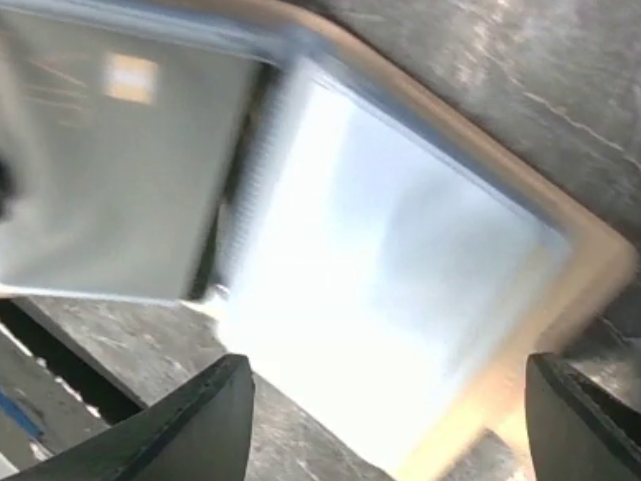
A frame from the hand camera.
**Please tell me the depth of the spot at (424, 102) as seen from the camera. Report lengths in millimeters. Tell me briefly.**
Along the camera's viewing axis, the spot at (424, 102) is 140mm out.

**Please tell me the depth of the spot at (371, 51) as seen from the camera. Report lengths in millimeters. Tell me briefly.**
Along the camera's viewing axis, the spot at (371, 51) is 144mm out.

**Please tell me the depth of the spot at (185, 430) as seen from the camera. Report lengths in millimeters. Tell me briefly.**
Along the camera's viewing axis, the spot at (185, 430) is 101mm out.

